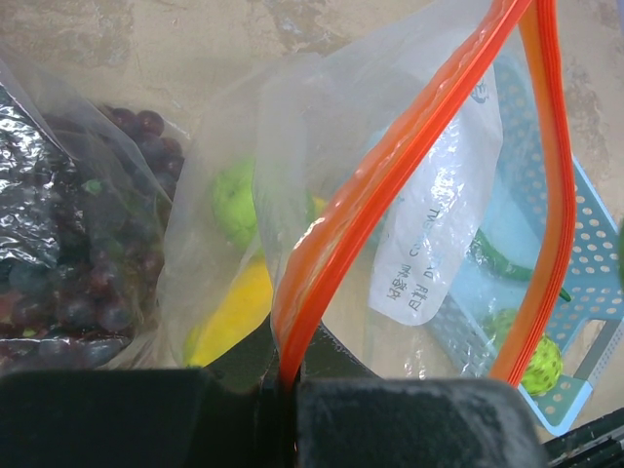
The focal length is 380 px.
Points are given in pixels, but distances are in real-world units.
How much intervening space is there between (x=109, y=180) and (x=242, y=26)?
0.738ft

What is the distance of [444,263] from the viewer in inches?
7.00

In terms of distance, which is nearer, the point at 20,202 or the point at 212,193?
the point at 20,202

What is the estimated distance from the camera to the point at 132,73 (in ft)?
0.989

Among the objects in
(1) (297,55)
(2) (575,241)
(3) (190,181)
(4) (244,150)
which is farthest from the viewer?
(2) (575,241)

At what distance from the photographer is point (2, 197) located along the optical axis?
0.520 feet

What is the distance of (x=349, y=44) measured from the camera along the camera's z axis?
377mm

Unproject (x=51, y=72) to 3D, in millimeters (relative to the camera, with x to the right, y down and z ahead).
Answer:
(-197, -122, 278)

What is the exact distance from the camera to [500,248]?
427 mm

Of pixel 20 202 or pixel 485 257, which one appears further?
pixel 485 257

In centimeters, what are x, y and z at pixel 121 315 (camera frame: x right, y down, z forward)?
(-10.3, 4.1, 19.8)

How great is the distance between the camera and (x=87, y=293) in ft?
0.622

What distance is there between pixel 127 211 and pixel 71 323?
0.063 m

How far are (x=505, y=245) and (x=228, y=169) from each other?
0.318 meters

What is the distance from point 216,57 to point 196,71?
0.024 m

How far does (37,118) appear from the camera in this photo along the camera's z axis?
16.4cm

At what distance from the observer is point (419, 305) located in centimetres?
18.1
